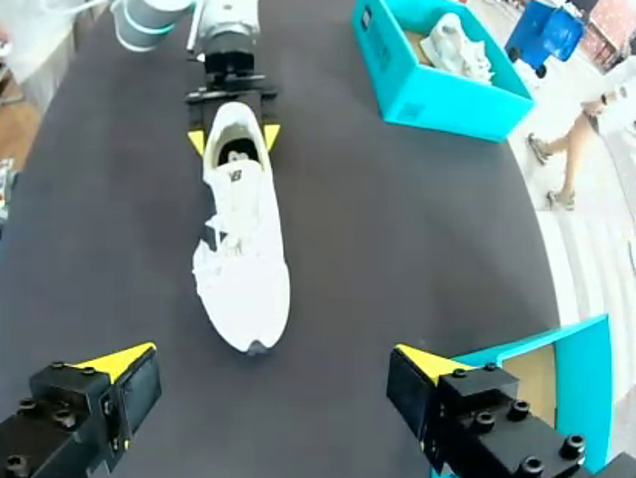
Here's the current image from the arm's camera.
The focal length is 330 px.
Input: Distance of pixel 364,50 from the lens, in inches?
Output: 24 in
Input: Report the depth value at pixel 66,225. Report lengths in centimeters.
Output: 36 cm
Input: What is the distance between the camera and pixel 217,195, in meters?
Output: 0.35 m
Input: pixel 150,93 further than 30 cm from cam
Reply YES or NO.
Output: YES
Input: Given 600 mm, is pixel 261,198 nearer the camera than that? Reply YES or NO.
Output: YES
